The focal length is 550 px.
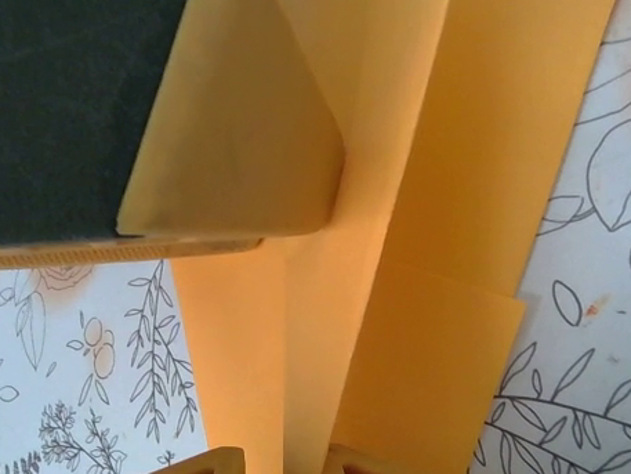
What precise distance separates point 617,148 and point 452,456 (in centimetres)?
5.6

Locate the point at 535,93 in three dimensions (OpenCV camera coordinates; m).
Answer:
(0.038, -0.025, 0.098)

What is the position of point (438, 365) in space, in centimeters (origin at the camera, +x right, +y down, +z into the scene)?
(2.1, 2.2, 9.3)

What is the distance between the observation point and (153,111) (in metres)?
0.055

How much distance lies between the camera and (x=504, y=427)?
8.7 cm

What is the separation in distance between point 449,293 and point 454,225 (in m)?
0.012

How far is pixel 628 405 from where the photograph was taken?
0.080 m

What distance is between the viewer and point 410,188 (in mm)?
104

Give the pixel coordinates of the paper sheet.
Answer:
(412, 151)

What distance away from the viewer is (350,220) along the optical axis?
0.090 m

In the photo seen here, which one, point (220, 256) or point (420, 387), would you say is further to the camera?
point (220, 256)

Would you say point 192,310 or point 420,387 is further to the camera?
point 192,310

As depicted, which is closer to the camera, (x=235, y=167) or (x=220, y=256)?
(x=235, y=167)

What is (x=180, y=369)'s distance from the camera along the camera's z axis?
0.128 metres

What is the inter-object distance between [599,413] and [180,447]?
0.087 metres

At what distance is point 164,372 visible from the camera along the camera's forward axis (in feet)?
0.429

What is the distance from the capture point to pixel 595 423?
8.1 centimetres

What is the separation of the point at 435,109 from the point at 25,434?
14.8 centimetres
